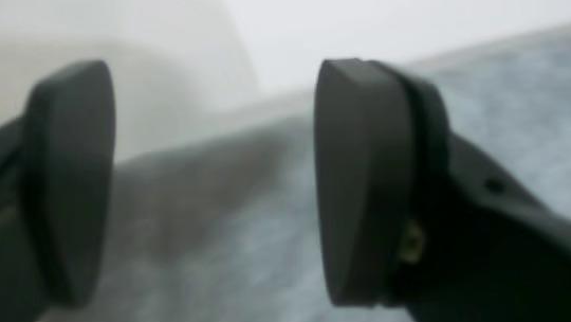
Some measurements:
(1) What's the distance from my viewpoint to the surface at (x=350, y=40)? (in inches) No need to be exact. Reply in plain English.
Solution: Judging by eye, the surface at (x=350, y=40) is 5 inches from the camera.
(2) Camera-to-surface at (x=296, y=173) range? (in inches) No need to be exact. Reply in plain English.
Solution: Relative to the camera, the surface at (x=296, y=173) sits at a depth of 5 inches.
(3) How far into the scene is the surface at (x=439, y=41), counting from the camera? (in inches) No need to be exact. Reply in plain English.
Solution: The depth of the surface at (x=439, y=41) is 6 inches.
(4) What depth does the camera see the surface at (x=111, y=24) at? (in inches) No need to be exact. Reply in plain English.
Solution: The distance from the camera to the surface at (x=111, y=24) comes out to 5 inches.
(5) Given 3.1 inches, is the surface at (x=292, y=29) nearer the camera than that?
Solution: Nope
